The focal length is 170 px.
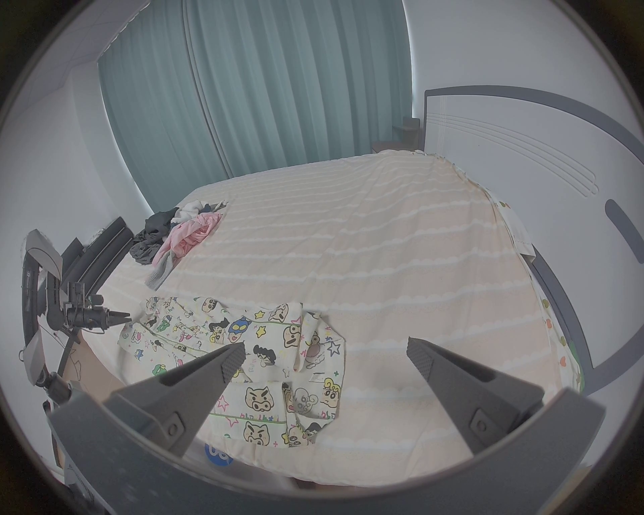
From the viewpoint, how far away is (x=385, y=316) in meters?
0.295

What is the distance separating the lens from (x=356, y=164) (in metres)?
0.933

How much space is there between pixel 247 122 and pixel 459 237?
67.44 inches

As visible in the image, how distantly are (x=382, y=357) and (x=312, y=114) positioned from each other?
1.608 m

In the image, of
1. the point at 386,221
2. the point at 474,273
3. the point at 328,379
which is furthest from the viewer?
the point at 386,221

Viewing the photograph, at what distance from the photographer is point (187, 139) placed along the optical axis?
125.9 cm

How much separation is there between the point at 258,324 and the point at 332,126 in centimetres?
153.1

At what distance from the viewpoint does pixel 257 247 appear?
528 mm

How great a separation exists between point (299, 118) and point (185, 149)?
1.235 metres

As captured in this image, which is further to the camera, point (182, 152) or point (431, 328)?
point (182, 152)

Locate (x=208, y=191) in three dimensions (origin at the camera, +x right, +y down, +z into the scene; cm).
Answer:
(-90.6, -52.7, 118.5)

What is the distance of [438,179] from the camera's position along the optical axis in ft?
1.577

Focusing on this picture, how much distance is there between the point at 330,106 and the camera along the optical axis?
1107 mm

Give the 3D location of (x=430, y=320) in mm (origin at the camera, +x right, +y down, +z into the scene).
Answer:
(189, 109, 260)

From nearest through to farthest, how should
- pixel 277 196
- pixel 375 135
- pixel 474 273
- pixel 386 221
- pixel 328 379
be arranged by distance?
pixel 328 379 → pixel 474 273 → pixel 386 221 → pixel 277 196 → pixel 375 135

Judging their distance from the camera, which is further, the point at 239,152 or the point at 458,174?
the point at 239,152

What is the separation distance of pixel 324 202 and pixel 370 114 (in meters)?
1.179

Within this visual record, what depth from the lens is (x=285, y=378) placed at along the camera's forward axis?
0.832 feet

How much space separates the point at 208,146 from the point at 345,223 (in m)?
1.722

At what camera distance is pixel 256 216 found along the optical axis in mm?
691

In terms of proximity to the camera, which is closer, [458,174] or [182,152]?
[458,174]

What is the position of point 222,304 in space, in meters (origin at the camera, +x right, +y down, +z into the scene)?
(-0.245, 0.118, 0.387)

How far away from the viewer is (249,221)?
2.183 ft
